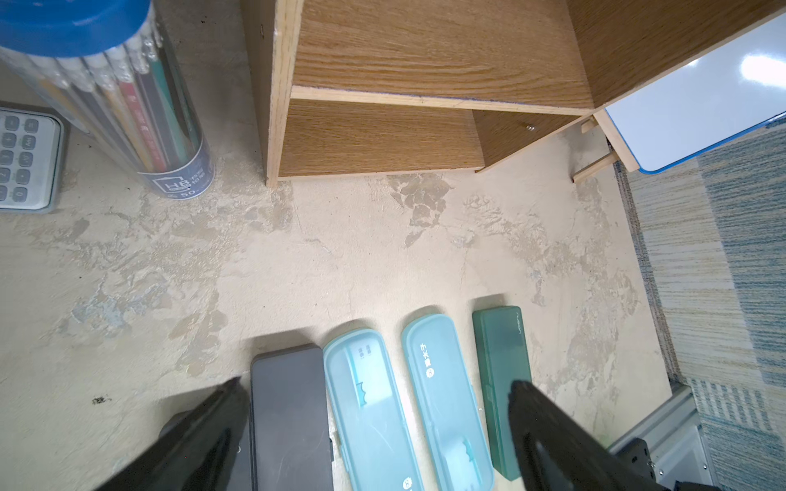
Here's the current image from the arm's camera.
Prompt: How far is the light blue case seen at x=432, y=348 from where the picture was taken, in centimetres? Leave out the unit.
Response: 33.9

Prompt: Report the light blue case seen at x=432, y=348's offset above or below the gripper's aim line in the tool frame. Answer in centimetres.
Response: 17.8 down

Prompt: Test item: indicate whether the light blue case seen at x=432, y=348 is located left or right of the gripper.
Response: right

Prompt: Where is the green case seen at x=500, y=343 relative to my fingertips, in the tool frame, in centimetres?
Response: 16.2 to the right; 19.8 down; 20.9 forward

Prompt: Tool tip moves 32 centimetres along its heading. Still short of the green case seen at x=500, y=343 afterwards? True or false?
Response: False

